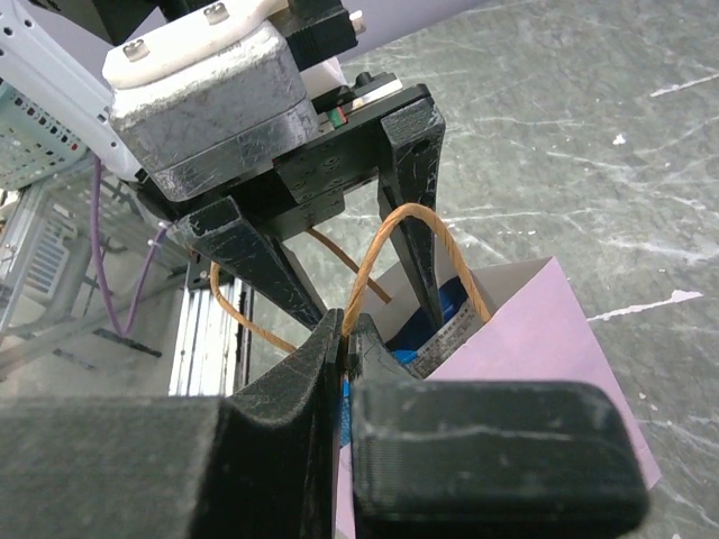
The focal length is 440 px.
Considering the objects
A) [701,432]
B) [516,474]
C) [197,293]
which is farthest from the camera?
[197,293]

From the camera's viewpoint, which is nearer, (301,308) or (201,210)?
(201,210)

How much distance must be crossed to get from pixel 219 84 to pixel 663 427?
0.373 metres

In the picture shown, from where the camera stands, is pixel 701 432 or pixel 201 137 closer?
pixel 201 137

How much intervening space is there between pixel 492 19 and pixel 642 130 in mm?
288

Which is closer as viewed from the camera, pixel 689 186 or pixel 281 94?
pixel 281 94

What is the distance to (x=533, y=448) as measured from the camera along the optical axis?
0.036 meters

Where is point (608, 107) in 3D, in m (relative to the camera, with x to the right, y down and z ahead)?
(0.260, -0.172, 0.473)

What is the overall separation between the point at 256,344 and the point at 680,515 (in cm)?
40.2

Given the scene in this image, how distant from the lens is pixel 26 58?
396 mm

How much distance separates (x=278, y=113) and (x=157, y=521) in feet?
0.280

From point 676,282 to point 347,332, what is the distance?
0.351m

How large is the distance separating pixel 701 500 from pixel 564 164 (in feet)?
1.024

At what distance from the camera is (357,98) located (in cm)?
15.7

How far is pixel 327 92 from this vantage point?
151 millimetres

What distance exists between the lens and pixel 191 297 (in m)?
0.570

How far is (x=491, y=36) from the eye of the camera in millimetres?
598

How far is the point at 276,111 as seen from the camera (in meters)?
0.098

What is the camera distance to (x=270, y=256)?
172mm

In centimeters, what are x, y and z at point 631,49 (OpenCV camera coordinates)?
(30.0, -24.6, 49.7)

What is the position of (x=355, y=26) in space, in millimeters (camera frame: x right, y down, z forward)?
(-3, -56, 103)

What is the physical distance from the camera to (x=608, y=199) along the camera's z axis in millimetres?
422

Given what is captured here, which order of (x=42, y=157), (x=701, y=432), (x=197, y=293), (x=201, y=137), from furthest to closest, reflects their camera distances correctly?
(x=42, y=157) → (x=197, y=293) → (x=701, y=432) → (x=201, y=137)
